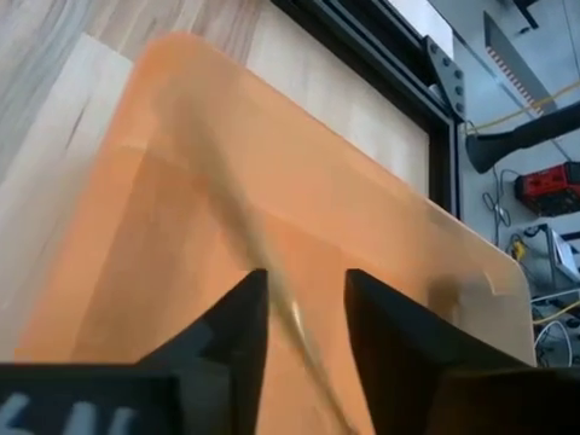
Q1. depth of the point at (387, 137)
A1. It's 31.2 cm away.

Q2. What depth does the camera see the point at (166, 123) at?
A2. It's about 17.0 cm away.

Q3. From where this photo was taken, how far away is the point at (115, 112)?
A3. The point at (115, 112) sits about 17.0 cm away.

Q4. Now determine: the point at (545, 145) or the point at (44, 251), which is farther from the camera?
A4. The point at (545, 145) is the farther one.

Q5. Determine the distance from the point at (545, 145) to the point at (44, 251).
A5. Around 401.1 cm, point to point.

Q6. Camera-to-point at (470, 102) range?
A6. Roughly 262.2 cm.

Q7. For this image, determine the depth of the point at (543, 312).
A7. Roughly 245.5 cm from the viewpoint.

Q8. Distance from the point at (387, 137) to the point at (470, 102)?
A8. The distance is about 265.3 cm.

